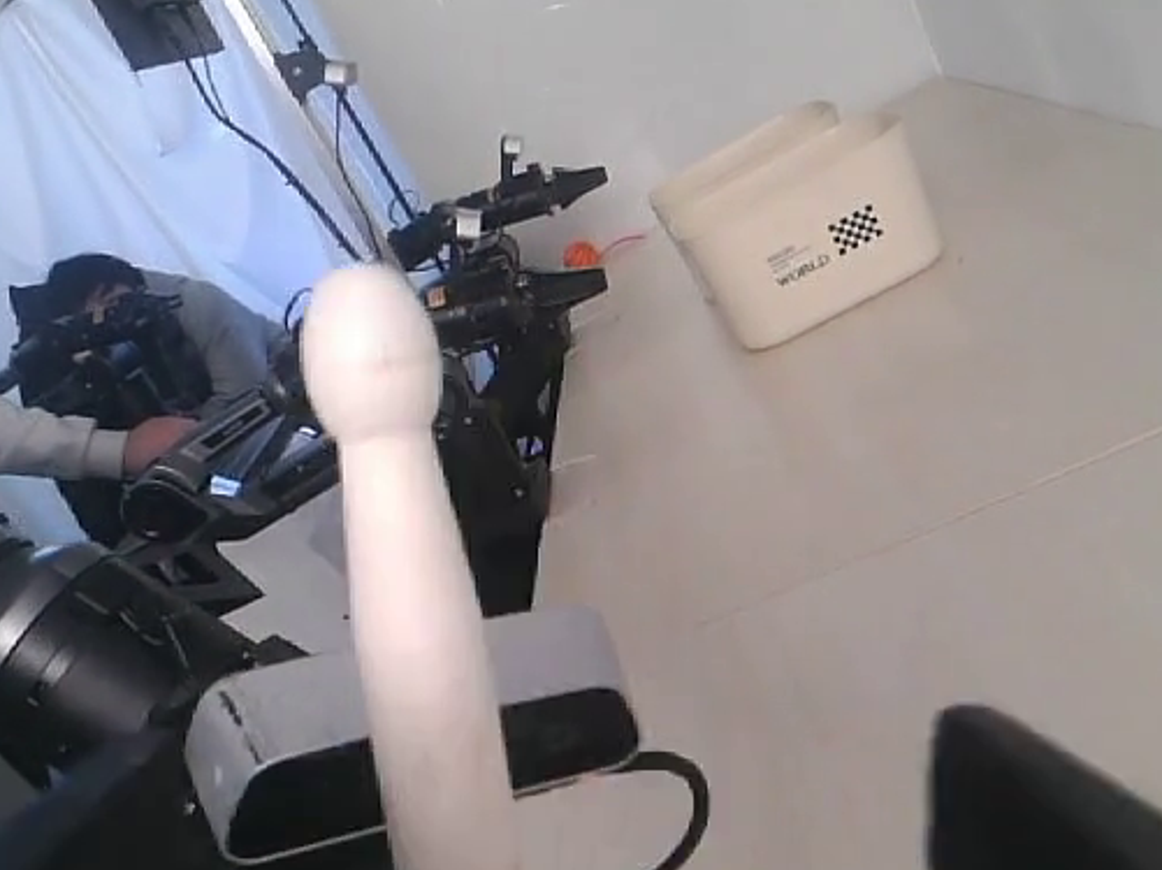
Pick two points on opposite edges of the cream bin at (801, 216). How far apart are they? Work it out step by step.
Real size ≈ 23.2 cm
Edges: (694, 273), (914, 163)
Apparent size = √((914 − 694)² + (273 − 163)²) = 246 px
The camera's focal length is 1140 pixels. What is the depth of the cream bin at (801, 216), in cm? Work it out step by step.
Depth = focal length × real size / apparent size = 1140 × 23.2 / 246 = 107.5 cm
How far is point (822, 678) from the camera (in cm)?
65.0
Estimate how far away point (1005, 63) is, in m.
1.500
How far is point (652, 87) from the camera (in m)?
1.885
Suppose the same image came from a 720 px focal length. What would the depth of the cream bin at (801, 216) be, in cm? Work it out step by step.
Depth = focal length × real size / apparent size = 720 × 23.2 / 246 = 67.9 cm
